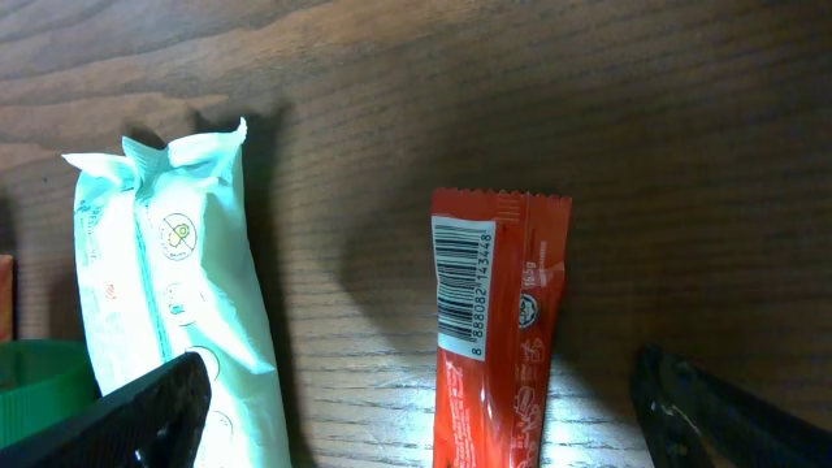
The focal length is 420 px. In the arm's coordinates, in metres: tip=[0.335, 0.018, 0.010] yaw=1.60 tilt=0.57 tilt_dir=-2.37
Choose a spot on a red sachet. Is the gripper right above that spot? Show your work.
Red sachet: at (498, 229)
Where the gripper would land: (433, 367)
Offset right in the image ≈ 0.017 m
Offset up in the image ≈ 0.035 m
Image right, in the arm's axes = (cos(yaw), sin(yaw)) = (cos(1.60), sin(1.60)) = (-0.029, 1.000)
Image up, in the arm's axes = (-sin(yaw), cos(yaw)) = (-1.000, -0.029)
Move = offset right * image right + offset up * image up = 0.017 * (-0.029, 1.000) + 0.035 * (-1.000, -0.029) = (-0.035, 0.016) m
Goal = tip + move = (0.335, 0.018) + (-0.035, 0.016) = (0.300, 0.034) m
Length of the move = sqrt((-0.035)^2 + 0.016^2) = 0.038 m
Lined up (within 0.02 m)? 0.038 >= 0.02, so no
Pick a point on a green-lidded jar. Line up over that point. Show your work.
Green-lidded jar: at (47, 381)
Where the gripper would land: (433, 367)
Offset right in the image ≈ -0.137 m
Offset up in the image ≈ -0.020 m
Image right, in the arm's axes = (cos(yaw), sin(yaw)) = (cos(1.60), sin(1.60)) = (-0.029, 1.000)
Image up, in the arm's axes = (-sin(yaw), cos(yaw)) = (-1.000, -0.029)
Move = offset right * image right + offset up * image up = -0.137 * (-0.029, 1.000) + (-0.020) * (-1.000, -0.029) = (0.024, -0.136) m
Goal = tip + move = (0.335, 0.018) + (0.024, -0.136) = (0.359, -0.118) m
Length of the move = sqrt(0.024^2 + (-0.136)^2) = 0.138 m
Lined up before the move (within 0.02 m)? 0.138 >= 0.02, so no
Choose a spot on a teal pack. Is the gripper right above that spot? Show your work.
Teal pack: at (169, 286)
Where the gripper would land: (433, 367)
Offset right in the image ≈ -0.071 m
Offset up in the image ≈ 0.018 m
Image right, in the arm's axes = (cos(yaw), sin(yaw)) = (cos(1.60), sin(1.60)) = (-0.029, 1.000)
Image up, in the arm's axes = (-sin(yaw), cos(yaw)) = (-1.000, -0.029)
Move = offset right * image right + offset up * image up = -0.071 * (-0.029, 1.000) + 0.018 * (-1.000, -0.029) = (-0.016, -0.072) m
Goal = tip + move = (0.335, 0.018) + (-0.016, -0.072) = (0.319, -0.054) m
Length of the move = sqrt((-0.016)^2 + (-0.072)^2) = 0.074 m
Lined up (within 0.02 m)? 0.074 >= 0.02, so no
